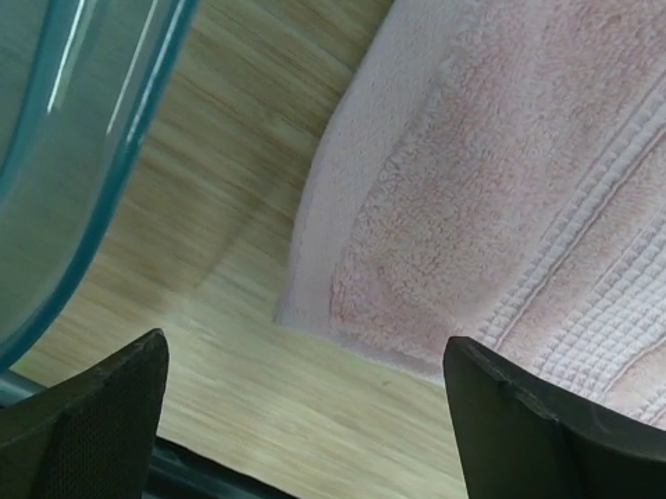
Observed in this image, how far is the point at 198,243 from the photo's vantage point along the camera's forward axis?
0.482ft

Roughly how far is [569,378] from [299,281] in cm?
9.0

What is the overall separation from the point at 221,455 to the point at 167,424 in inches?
0.88

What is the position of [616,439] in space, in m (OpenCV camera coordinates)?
(0.041, 0.028, 0.078)

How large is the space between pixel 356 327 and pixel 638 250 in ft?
0.260

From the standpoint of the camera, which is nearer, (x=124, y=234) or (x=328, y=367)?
(x=124, y=234)

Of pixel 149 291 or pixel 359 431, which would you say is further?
pixel 359 431

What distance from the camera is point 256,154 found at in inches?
5.31

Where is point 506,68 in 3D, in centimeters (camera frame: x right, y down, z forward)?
(3.9, -4.0, 12.5)

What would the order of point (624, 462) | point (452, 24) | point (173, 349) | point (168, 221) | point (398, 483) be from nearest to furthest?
1. point (624, 462)
2. point (452, 24)
3. point (168, 221)
4. point (173, 349)
5. point (398, 483)

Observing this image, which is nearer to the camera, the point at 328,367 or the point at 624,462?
the point at 624,462

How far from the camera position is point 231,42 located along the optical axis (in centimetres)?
12.3

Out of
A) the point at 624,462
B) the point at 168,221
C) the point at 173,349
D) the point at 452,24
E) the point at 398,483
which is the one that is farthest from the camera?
the point at 398,483

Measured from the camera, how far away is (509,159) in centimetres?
13.5

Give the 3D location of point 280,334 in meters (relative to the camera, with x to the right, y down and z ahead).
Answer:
(-0.016, 0.025, 0.161)

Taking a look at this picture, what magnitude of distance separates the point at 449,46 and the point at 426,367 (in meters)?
0.092

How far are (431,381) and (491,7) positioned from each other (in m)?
0.105

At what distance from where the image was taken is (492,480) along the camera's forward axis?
0.354 ft

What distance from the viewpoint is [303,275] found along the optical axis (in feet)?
0.497

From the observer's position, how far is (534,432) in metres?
0.089

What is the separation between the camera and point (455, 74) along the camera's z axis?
0.126m

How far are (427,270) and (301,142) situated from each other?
4.9 cm

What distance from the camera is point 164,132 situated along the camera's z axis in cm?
13.2
